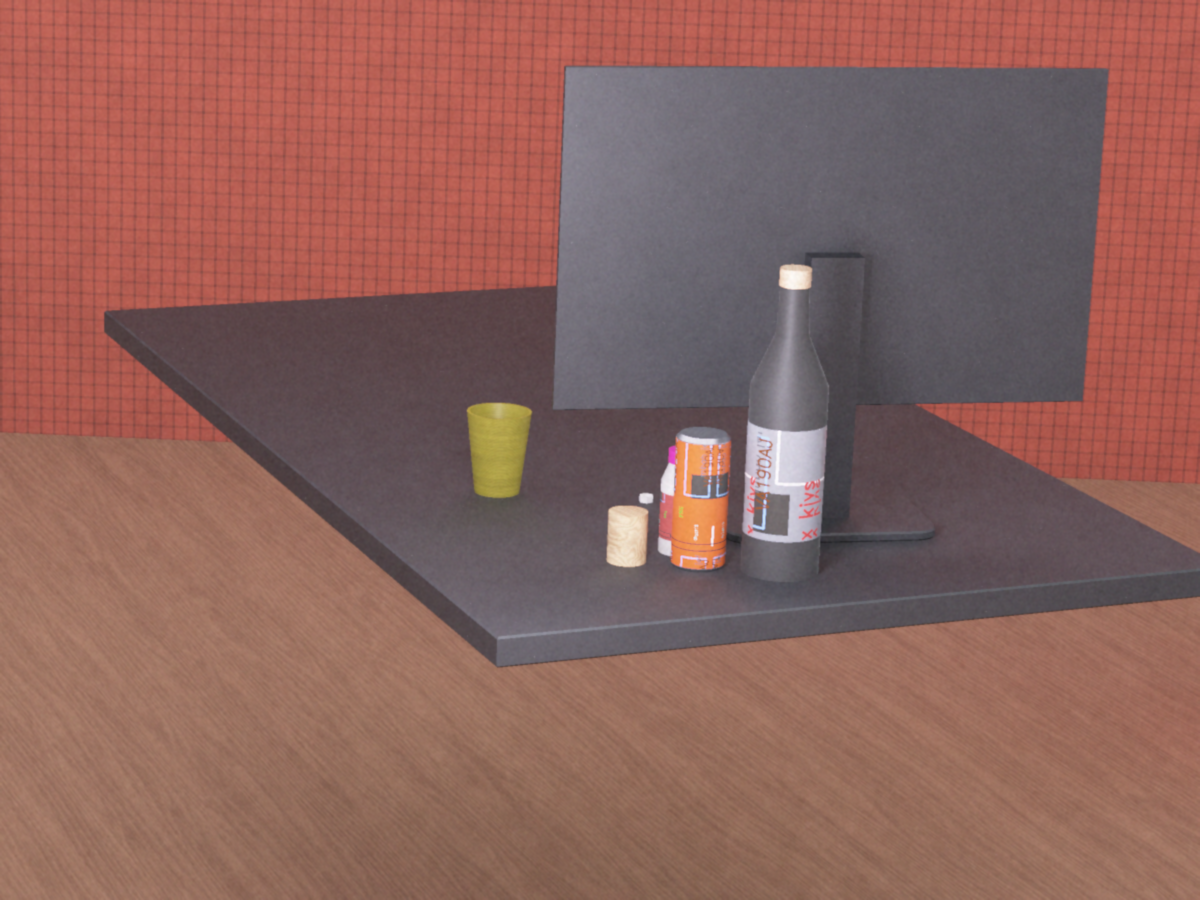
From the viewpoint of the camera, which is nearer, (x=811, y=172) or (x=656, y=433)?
(x=811, y=172)

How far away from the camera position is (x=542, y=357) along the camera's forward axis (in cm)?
420.6

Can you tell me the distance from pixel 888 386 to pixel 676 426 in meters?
0.41

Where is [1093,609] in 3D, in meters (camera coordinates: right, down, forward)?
(0.799, 0.258, 5.680)

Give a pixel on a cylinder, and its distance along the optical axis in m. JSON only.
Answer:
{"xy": [627, 536], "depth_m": 3.399}

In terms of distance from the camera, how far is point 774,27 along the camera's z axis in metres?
6.23

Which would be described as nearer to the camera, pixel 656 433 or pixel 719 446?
pixel 719 446

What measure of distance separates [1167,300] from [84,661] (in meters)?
2.19

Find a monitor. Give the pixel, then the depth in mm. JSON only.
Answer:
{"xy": [848, 192], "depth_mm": 3500}

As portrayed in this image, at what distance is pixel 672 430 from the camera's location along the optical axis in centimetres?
390.5

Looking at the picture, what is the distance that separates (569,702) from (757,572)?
5.875 ft

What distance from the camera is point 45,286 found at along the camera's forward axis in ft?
20.91

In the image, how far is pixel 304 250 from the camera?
249.96 inches

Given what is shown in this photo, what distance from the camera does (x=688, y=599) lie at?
331.4 cm

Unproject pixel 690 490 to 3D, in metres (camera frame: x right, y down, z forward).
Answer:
(0.087, 0.039, 3.374)

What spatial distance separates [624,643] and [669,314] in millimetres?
408

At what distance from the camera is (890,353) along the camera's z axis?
355.5cm

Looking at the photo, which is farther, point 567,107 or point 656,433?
point 656,433

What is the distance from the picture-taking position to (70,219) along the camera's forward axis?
6341mm
